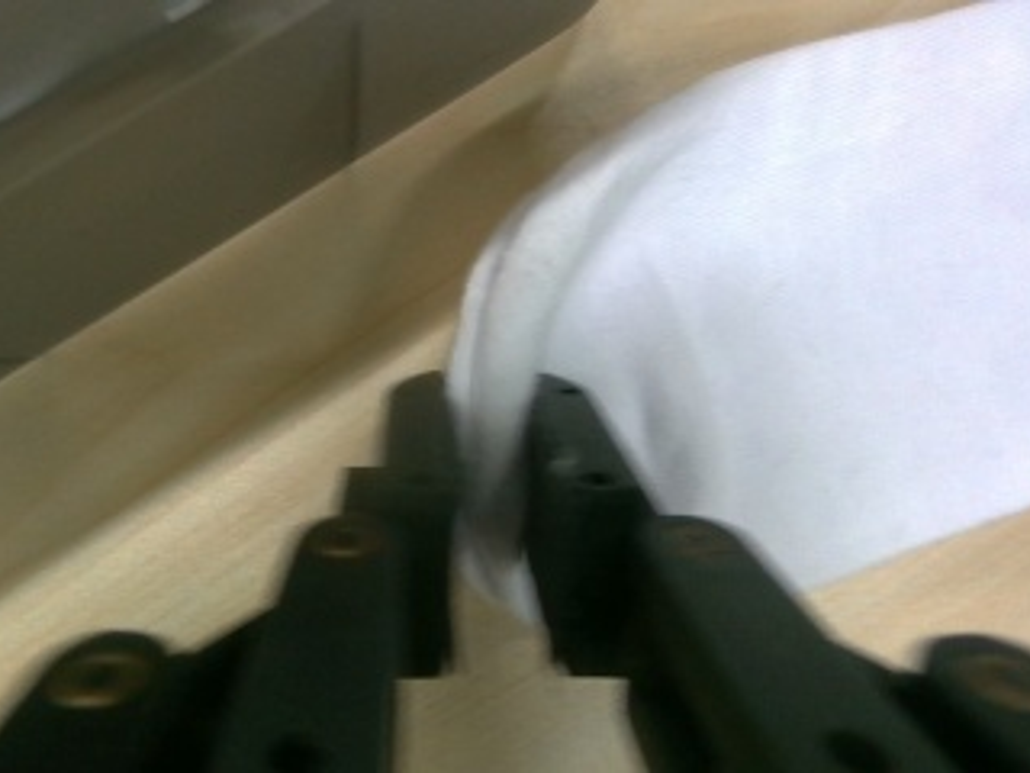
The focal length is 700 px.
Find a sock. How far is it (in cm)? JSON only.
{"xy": [832, 291], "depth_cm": 10.4}
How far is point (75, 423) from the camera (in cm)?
11.2
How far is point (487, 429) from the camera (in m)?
0.096
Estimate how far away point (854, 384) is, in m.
0.104
